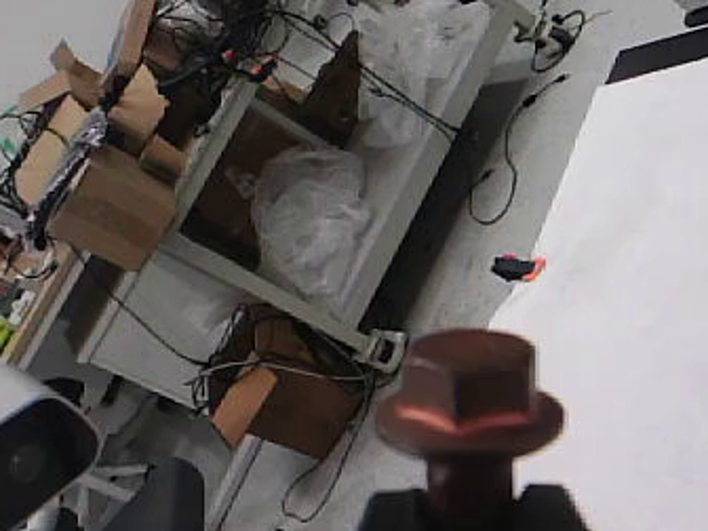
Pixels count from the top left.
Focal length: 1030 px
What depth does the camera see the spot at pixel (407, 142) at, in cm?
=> Somewhere near 266.3 centimetres.
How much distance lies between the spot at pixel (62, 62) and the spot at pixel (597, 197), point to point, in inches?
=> About 95.8 inches apart.
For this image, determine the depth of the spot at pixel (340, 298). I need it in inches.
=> 102.5 inches or so.
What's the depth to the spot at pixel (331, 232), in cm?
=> 263.6 centimetres from the camera.
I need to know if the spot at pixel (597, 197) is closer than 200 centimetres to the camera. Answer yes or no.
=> yes
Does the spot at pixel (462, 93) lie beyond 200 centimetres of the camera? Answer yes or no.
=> yes
